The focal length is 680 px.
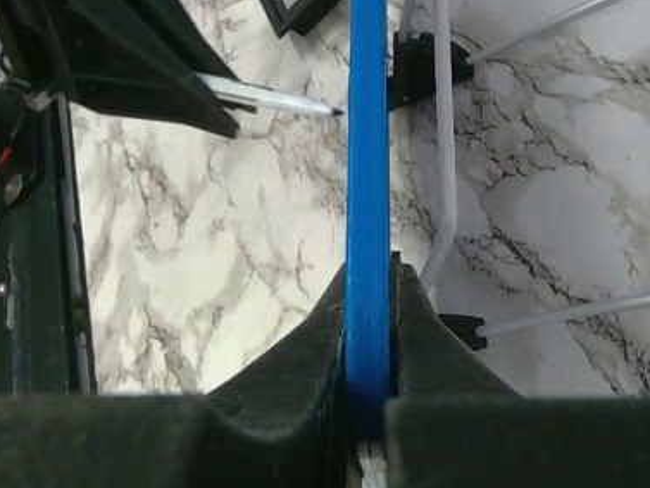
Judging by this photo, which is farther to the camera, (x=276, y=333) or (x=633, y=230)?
(x=276, y=333)

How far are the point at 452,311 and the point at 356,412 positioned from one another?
229 millimetres

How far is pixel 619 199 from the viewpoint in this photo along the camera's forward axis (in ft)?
0.890

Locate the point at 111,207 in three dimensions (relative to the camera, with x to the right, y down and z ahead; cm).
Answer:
(-16.8, -3.0, 55.9)

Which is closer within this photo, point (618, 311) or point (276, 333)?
point (618, 311)

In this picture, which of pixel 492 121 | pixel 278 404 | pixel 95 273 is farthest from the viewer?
pixel 95 273

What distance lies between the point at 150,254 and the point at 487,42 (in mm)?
284

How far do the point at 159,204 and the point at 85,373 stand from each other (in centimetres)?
13.1

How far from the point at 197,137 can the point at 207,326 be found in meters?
0.148

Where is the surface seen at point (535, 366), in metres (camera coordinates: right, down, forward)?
(0.088, 0.051, 0.279)

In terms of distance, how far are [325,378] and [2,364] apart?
0.576 metres

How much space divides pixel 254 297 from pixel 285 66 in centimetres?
15.8

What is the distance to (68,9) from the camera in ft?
0.976

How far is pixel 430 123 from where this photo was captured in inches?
14.00

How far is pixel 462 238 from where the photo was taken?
1.050 ft

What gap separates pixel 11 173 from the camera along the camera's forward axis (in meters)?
0.694

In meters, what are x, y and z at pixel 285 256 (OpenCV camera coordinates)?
(-0.022, 0.007, 0.404)

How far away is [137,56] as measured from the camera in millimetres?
309

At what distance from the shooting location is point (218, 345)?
42.1cm

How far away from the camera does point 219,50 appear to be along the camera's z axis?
20.41 inches

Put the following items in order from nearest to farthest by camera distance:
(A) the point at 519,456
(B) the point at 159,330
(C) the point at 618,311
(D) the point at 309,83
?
(A) the point at 519,456 < (C) the point at 618,311 < (D) the point at 309,83 < (B) the point at 159,330

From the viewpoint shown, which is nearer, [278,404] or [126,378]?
[278,404]

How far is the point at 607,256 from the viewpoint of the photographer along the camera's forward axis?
269 millimetres
